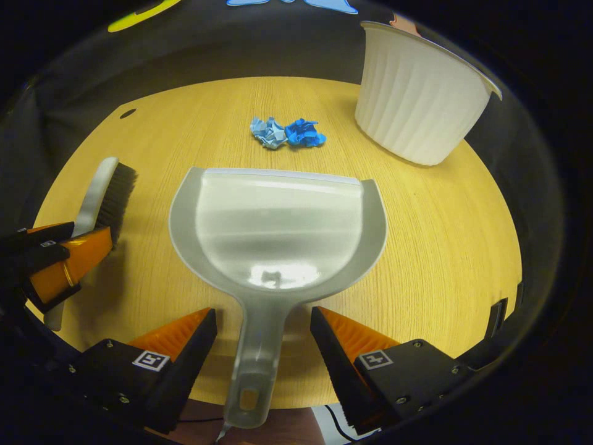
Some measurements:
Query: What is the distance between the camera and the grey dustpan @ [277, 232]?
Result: 0.194 m
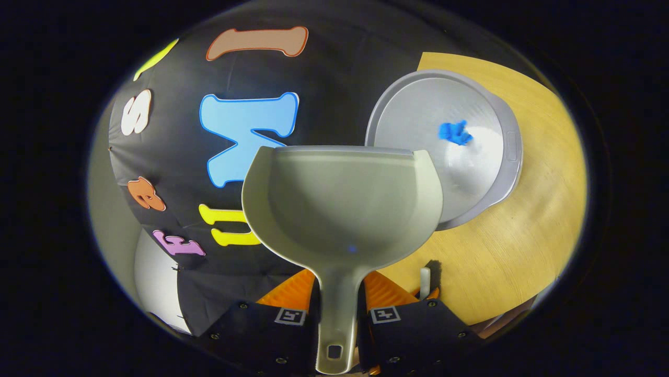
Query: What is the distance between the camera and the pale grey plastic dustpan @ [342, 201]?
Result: 0.172 m
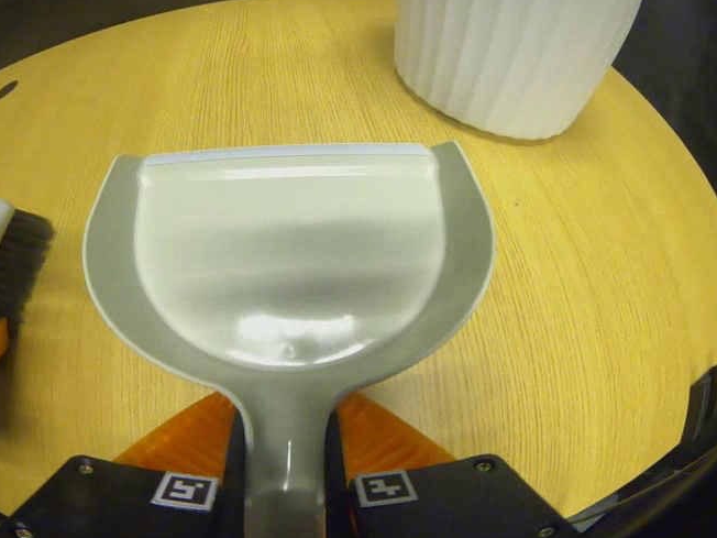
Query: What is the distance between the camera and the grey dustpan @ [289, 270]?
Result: 0.171 m
